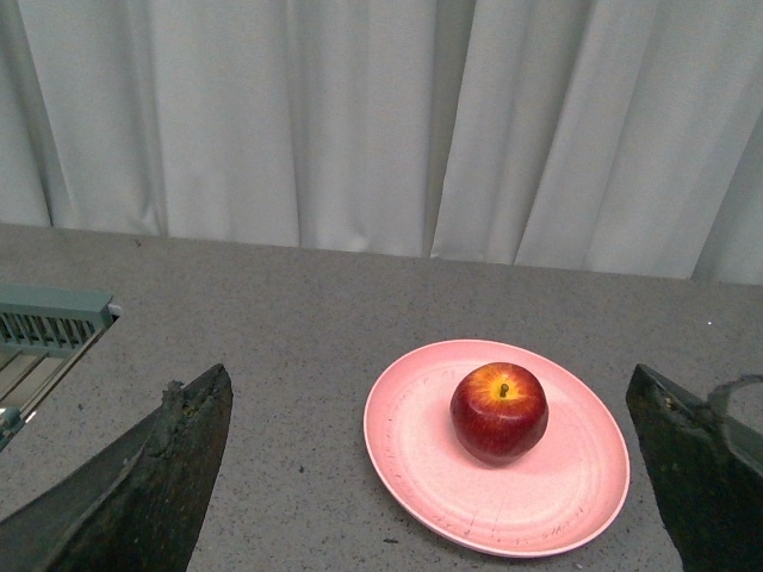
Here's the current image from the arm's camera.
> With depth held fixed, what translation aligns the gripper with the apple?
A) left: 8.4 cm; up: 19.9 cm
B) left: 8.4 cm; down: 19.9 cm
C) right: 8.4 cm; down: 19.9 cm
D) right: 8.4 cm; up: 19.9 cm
C) right: 8.4 cm; down: 19.9 cm
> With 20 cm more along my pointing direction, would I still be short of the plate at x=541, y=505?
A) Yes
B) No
B) No
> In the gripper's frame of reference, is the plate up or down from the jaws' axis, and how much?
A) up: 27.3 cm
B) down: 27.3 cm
B) down: 27.3 cm
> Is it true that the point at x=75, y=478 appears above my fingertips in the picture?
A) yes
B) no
B) no
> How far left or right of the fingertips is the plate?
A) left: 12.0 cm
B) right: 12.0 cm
B) right: 12.0 cm
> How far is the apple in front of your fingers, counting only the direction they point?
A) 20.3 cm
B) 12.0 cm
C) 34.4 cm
A) 20.3 cm
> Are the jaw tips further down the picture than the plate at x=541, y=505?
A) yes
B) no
B) no
